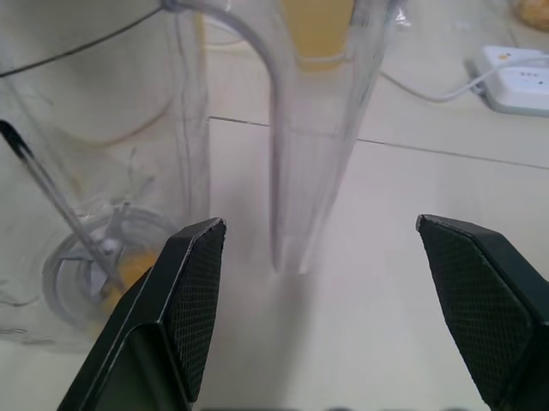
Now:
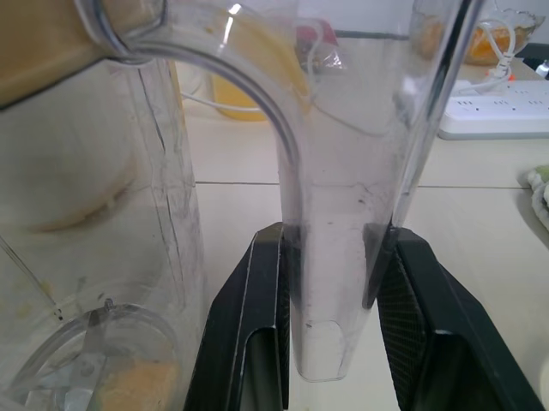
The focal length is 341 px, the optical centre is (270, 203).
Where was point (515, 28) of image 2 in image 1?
out of view
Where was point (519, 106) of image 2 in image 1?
out of view
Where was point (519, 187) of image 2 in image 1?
out of view
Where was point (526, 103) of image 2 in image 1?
out of view
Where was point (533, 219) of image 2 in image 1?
out of view
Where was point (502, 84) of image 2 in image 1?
out of view
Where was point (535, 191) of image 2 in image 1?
out of view
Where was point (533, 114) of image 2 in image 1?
out of view
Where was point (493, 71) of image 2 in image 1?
out of view
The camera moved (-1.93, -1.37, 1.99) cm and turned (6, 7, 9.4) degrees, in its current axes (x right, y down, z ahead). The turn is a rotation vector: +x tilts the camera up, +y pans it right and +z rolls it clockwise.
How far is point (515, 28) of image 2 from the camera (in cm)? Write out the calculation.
Match in image 1: out of view, so can't triangulate
Depth ≈ 49.3 cm
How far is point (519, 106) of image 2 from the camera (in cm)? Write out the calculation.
Match in image 1: out of view, so can't triangulate
Depth ≈ 36.2 cm
